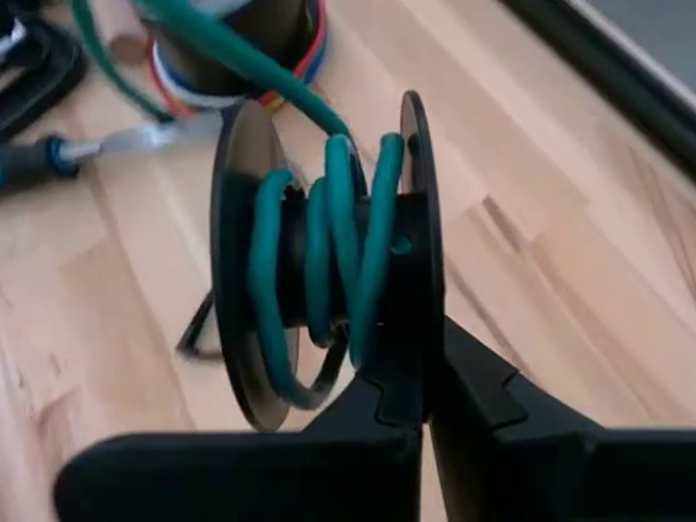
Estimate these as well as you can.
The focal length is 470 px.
<question>Give an estimate of the distance between the surface at <168, 239> and the spool @ <293, 261>.</question>
<answer>Approx. 0.23 m</answer>
<question>depth of the surface at <168, 239> relative to the surface at <560, 396>, how much more</question>
<answer>Approx. 0.08 m</answer>
<question>Can you tell me whether the spool @ <293, 261> or the surface at <358, 36> is closer to the camera?</question>
<answer>The spool @ <293, 261></answer>
<question>How far does the camera sit from the surface at <503, 41>?</question>
<answer>Approx. 0.32 m</answer>
<question>how far away is the surface at <137, 350> from the camera in this shot</question>
<answer>Approx. 0.29 m</answer>
<question>Estimate the real-world distance between the surface at <251, 23> and the surface at <137, 350>.</question>
<answer>Approx. 0.21 m</answer>
